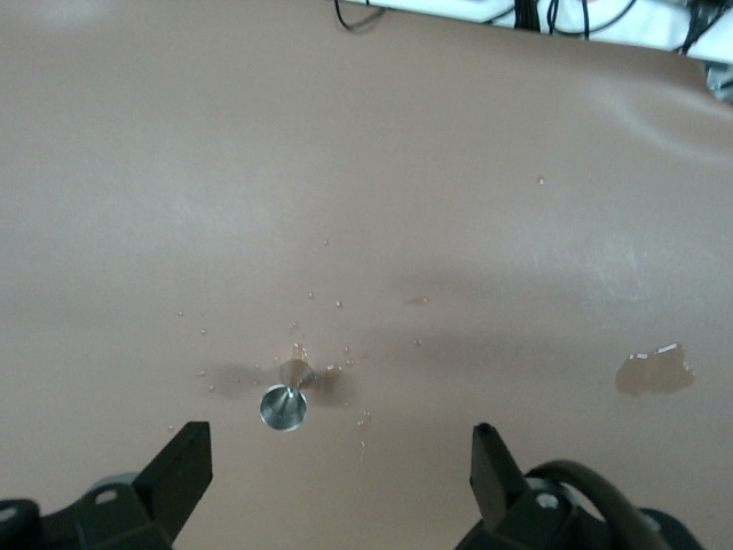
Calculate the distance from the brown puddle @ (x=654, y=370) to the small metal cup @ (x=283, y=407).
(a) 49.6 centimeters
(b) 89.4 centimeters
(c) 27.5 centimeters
a

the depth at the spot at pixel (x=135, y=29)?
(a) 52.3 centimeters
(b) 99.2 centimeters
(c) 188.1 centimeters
a

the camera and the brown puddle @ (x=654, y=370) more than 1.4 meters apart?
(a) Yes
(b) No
b

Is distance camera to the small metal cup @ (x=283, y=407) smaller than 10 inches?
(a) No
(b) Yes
a

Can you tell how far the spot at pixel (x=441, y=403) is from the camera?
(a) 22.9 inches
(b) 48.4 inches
a

